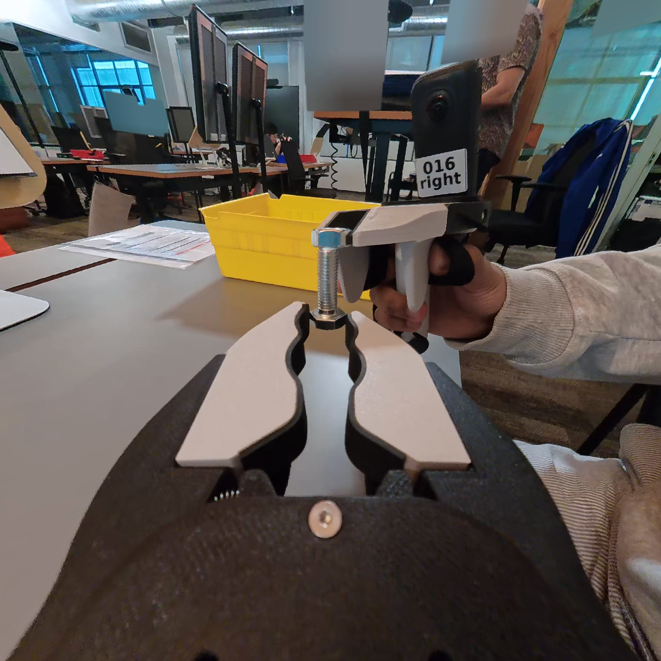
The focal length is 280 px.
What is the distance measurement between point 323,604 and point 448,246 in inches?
6.64

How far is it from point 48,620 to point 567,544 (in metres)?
0.09

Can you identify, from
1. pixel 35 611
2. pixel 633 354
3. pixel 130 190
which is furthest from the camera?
pixel 130 190

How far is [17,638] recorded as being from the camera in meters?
0.12

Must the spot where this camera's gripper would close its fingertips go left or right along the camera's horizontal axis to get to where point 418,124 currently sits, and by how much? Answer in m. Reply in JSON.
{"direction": "right", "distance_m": 0.067}

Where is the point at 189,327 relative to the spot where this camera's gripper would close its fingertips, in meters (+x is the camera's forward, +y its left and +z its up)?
(0.183, 0.165, -0.006)

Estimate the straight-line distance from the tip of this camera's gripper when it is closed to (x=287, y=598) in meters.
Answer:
0.11

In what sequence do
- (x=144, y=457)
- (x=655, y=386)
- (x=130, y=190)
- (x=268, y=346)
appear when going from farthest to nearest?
(x=130, y=190)
(x=655, y=386)
(x=268, y=346)
(x=144, y=457)

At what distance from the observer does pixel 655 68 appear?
12.508 feet

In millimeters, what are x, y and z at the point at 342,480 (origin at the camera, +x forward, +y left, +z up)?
(184, -8, -99)

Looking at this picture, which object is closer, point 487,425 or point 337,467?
point 487,425

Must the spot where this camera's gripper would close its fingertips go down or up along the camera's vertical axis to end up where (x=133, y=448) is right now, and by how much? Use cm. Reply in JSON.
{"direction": "down", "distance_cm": 3.8}

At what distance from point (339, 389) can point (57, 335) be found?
0.32m

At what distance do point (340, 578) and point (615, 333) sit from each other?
286 millimetres

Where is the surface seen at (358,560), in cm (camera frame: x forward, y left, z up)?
(4.5, -0.5, -3.7)

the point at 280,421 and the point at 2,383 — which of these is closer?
the point at 280,421

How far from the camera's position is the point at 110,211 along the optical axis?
7.194 ft

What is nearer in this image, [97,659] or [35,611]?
[97,659]

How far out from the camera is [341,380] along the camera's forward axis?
0.865ft

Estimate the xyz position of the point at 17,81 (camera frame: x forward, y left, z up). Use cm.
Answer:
(457.7, 516.8, 411.6)

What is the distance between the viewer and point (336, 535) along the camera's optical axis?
48mm

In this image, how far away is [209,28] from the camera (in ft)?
2.75

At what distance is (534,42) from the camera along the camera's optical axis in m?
1.33

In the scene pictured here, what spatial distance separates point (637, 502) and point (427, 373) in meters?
0.27

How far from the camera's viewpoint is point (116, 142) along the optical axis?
267.0 cm

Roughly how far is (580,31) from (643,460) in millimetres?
6572

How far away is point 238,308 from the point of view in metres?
0.37
